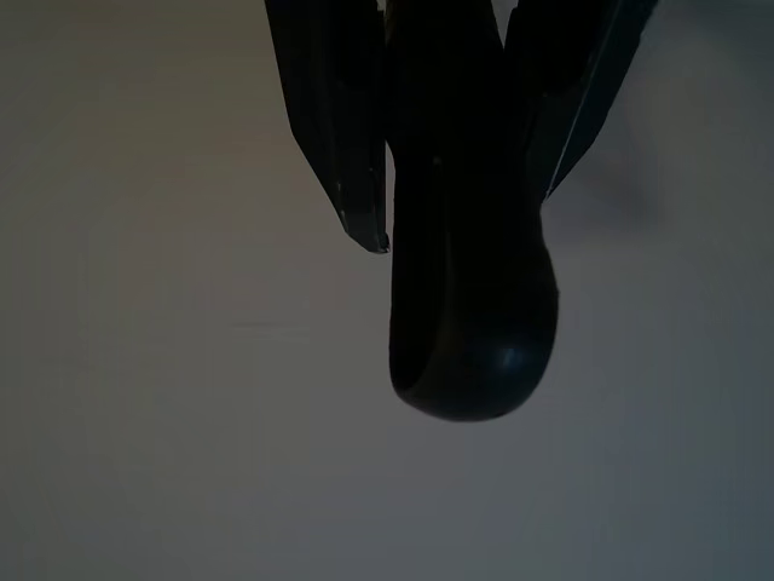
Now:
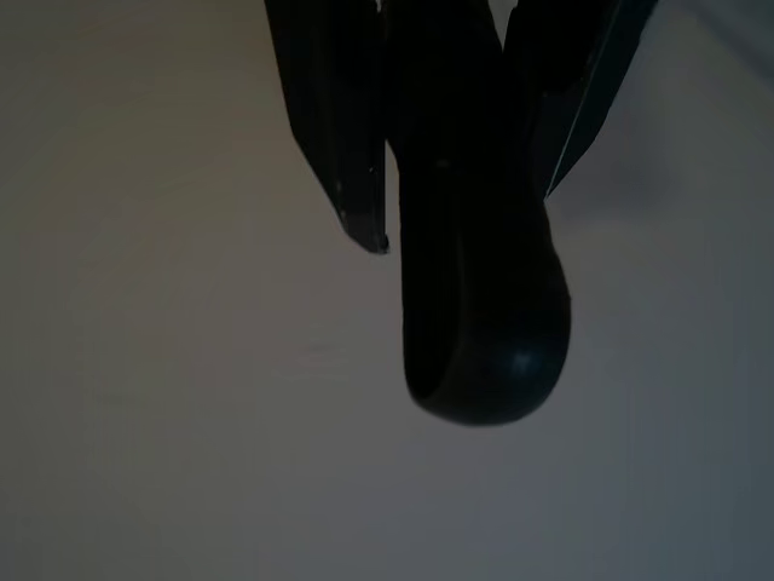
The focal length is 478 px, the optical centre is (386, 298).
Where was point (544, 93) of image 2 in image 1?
on the gripper
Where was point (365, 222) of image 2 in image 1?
on the gripper
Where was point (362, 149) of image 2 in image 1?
on the gripper
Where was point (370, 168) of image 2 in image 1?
on the gripper
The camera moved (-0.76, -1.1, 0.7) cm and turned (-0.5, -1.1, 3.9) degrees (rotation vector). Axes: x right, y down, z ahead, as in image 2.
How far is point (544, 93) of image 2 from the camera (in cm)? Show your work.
In image 1: it moves with the camera, so can't triangulate
Estimated depth ~ 6.9 cm
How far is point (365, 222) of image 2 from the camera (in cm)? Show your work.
In image 1: it moves with the camera, so can't triangulate
Estimated depth ~ 8.5 cm
